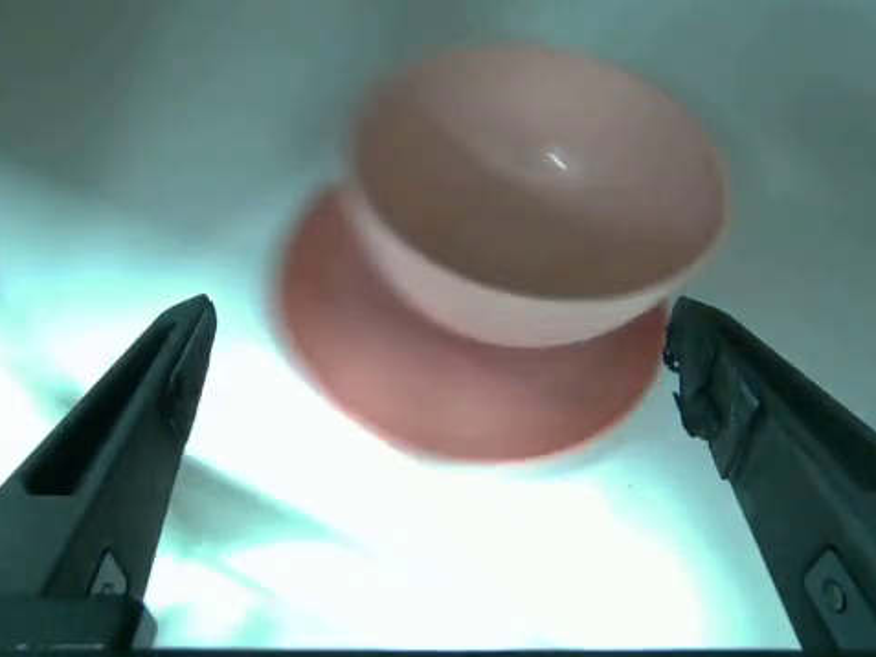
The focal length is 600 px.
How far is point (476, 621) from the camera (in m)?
0.211
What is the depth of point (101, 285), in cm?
27.2
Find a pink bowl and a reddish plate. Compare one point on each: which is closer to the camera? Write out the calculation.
Pink bowl: at (537, 193), depth ~ 27.6 cm
Reddish plate: at (463, 400), depth ~ 23.1 cm
Depths: 23.1 < 27.6
Closer to the camera: reddish plate
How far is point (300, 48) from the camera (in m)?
0.350
